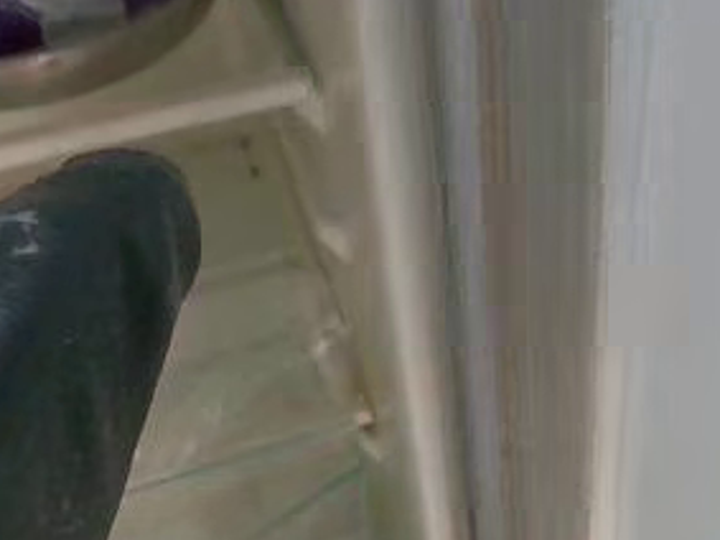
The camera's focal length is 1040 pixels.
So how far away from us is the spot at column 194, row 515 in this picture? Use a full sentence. The camera is separated from the spot at column 194, row 515 by 529 millimetres.
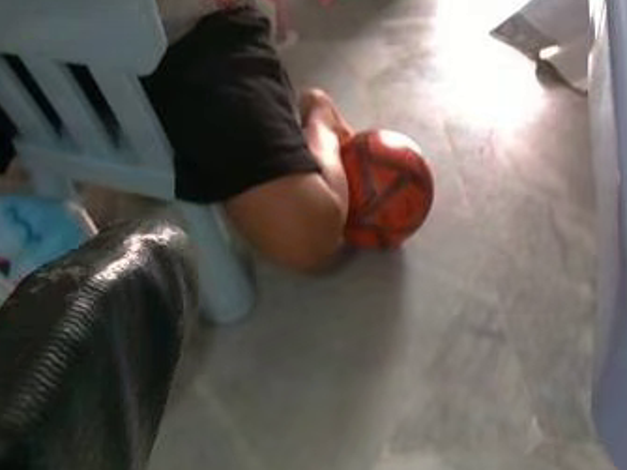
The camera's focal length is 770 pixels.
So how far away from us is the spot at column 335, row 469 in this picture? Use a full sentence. The camera is separated from the spot at column 335, row 469 by 942 millimetres.
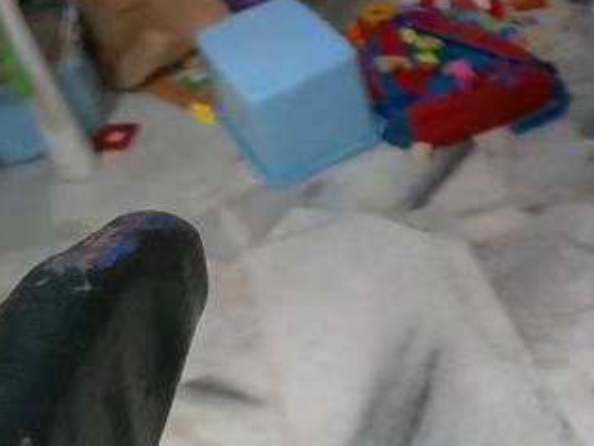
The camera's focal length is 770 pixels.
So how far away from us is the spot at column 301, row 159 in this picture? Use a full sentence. The camera is separated from the spot at column 301, row 159 by 1284 millimetres.
